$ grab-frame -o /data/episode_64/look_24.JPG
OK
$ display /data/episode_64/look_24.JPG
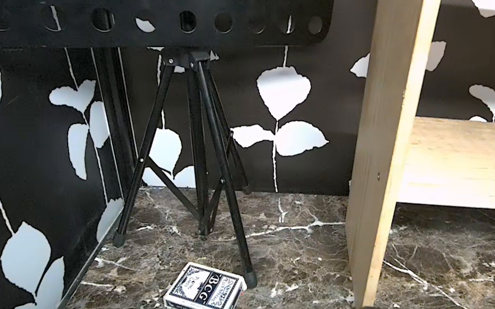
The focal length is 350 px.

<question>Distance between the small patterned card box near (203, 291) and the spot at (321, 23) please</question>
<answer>It's about 38.8 cm.</answer>
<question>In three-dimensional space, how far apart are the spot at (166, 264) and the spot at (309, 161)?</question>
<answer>It's about 32.5 cm.</answer>
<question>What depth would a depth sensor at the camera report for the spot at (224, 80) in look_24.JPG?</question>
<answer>67.1 cm, roughly.</answer>
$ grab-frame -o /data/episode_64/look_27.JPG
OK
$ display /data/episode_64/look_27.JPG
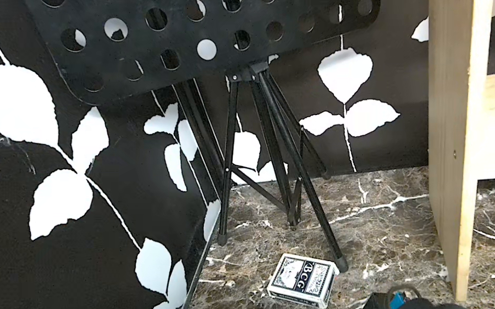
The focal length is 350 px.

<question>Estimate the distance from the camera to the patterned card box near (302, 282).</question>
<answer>About 52.4 cm from the camera.</answer>
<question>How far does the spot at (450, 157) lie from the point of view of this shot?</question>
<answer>Depth: 38.7 cm.</answer>
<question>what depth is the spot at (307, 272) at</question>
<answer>The depth is 53.4 cm.</answer>
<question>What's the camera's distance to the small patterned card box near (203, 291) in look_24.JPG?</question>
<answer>It's roughly 51.1 cm from the lens.</answer>
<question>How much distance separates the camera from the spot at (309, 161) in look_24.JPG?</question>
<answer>Its depth is about 72.4 cm.</answer>
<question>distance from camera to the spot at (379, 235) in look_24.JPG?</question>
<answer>The depth is 38.7 cm.</answer>
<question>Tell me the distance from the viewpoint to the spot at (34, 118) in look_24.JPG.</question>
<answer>It's roughly 52.8 cm from the lens.</answer>
